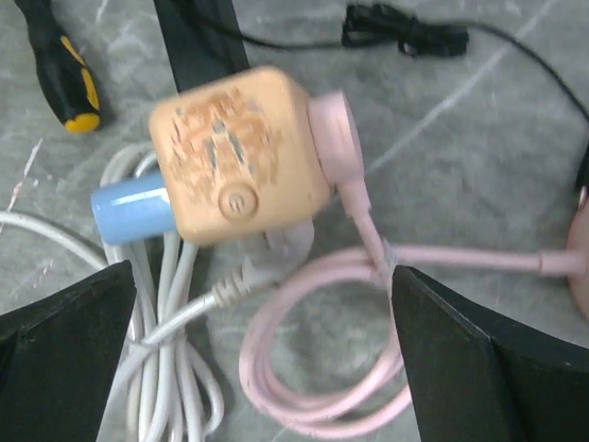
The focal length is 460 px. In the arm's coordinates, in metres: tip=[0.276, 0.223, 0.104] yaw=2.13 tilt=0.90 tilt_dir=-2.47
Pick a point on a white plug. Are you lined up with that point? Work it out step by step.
White plug: pixel (284, 245)
Spot straight below the gripper: (286, 262)
Offset right in the picture ≈ 0.000 m
Offset up in the picture ≈ 0.007 m
Picture right, in the arm's axes = (cos(yaw), sin(yaw)) = (cos(2.13), sin(2.13)) = (-0.531, 0.848)
Picture up, in the arm's axes = (-sin(yaw), cos(yaw)) = (-0.848, -0.531)
Move = offset right × picture right + offset up × picture up = 0.000 × (-0.531, 0.848) + 0.007 × (-0.848, -0.531) = (-0.006, -0.004) m
Goal = tip + move = (0.276, 0.223) + (-0.006, -0.004) = (0.270, 0.219) m
Distance to move = √((-0.006)² + (-0.004)²) = 0.007 m
Lined up (within 0.02 m)? 0.007 < 0.02, so yes
